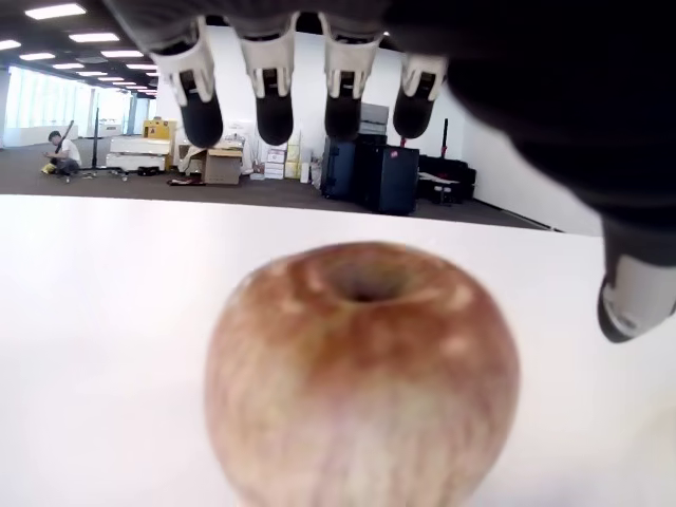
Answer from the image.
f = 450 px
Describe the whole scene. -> A red and yellowish apple sits on a white surface, with black and silver robotic fingers hanging over it from the top and right. Behind it is a large room with a dark grey floor, where boxes and dark cases are gathered along a white wall. A person in a light top is low to the floor at the far left, near bright windows.
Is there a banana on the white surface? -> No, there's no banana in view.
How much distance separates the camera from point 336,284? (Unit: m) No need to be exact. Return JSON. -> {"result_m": 0.10}
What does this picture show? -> A robotic hand is poised above an apple on a white surface in a large indoor space.
